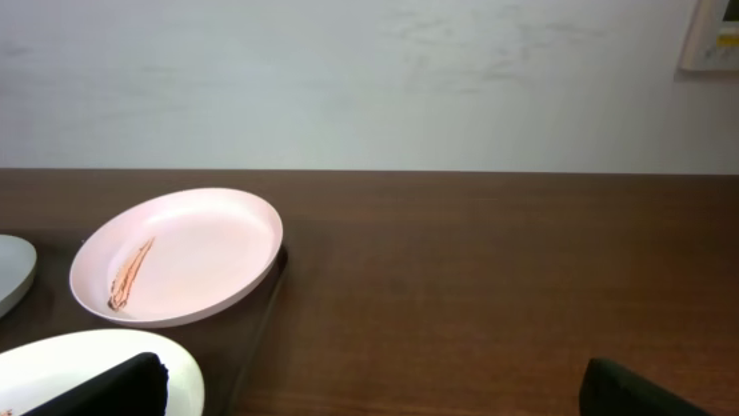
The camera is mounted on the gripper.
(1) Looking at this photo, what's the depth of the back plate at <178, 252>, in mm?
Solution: around 427 mm
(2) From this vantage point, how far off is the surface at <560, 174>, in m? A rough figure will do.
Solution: around 0.60 m
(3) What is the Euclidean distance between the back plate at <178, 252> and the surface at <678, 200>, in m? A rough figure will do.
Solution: around 0.58 m
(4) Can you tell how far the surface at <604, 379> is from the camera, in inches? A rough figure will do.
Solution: around 3 in
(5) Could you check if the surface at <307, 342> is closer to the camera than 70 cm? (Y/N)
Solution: Y
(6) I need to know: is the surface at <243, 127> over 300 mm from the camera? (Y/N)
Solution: Y
